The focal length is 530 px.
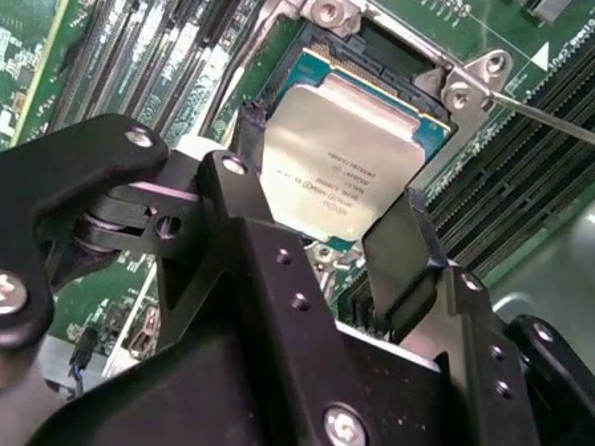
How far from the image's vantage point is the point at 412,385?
0.09 meters

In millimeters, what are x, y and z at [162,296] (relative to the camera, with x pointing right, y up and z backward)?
(-28, -15, -109)

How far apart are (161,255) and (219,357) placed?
0.04 metres

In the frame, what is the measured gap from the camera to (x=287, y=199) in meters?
0.15

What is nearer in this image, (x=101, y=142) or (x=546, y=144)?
(x=101, y=142)

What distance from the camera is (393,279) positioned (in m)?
0.14

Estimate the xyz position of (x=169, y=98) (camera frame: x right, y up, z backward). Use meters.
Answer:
(-0.039, 0.037, -0.156)

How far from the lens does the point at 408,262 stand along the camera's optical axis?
0.14 meters

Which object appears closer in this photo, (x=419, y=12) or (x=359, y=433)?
(x=359, y=433)

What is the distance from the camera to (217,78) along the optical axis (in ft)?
0.50

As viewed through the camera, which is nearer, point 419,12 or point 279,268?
point 279,268

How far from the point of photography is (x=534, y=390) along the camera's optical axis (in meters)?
0.11

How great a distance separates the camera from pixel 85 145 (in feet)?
0.31

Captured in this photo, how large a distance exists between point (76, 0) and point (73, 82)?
39 millimetres

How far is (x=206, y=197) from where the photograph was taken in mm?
107

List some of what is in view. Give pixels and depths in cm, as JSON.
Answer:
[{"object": "cpu", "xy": [347, 153], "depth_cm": 14.7}]

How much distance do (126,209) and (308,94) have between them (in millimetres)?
60
